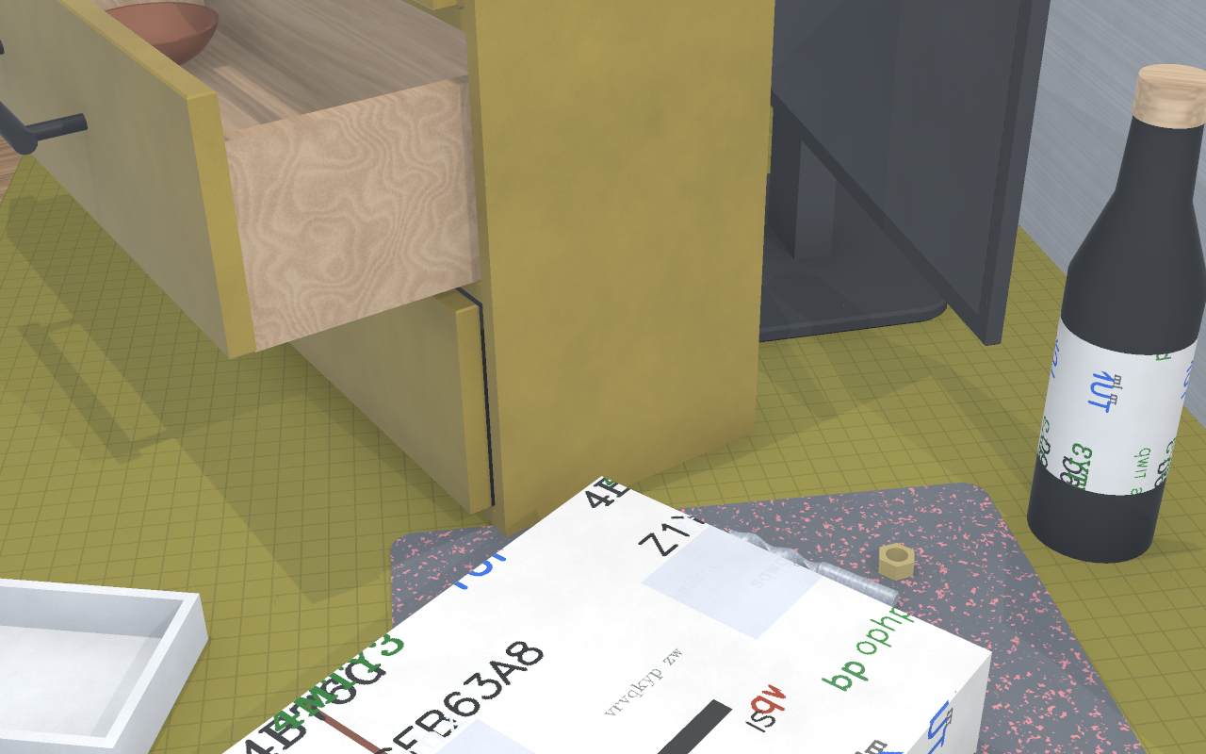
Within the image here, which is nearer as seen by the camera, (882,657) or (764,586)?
(882,657)

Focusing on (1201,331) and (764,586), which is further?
(1201,331)

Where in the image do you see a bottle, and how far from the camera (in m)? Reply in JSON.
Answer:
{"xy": [1126, 337], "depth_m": 0.649}

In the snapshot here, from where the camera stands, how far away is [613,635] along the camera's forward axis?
1.901 ft

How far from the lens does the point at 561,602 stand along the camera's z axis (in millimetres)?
597

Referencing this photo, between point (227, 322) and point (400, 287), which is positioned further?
point (400, 287)

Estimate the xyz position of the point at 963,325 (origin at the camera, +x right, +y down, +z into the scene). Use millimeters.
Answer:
(219, -31, 909)

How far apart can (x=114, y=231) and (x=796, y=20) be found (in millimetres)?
408

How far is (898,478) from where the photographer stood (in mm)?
773

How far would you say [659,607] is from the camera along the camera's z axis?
59.3cm

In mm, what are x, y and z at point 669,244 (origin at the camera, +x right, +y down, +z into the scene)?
(32, -63, 712)

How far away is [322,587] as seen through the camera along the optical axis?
2.308ft

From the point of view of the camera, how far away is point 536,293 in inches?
26.64

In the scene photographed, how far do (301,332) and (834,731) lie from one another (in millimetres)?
273

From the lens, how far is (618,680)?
55.8 cm

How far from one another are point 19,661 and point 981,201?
0.472m

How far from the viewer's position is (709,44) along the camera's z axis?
674mm

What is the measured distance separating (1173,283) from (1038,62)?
0.369 ft
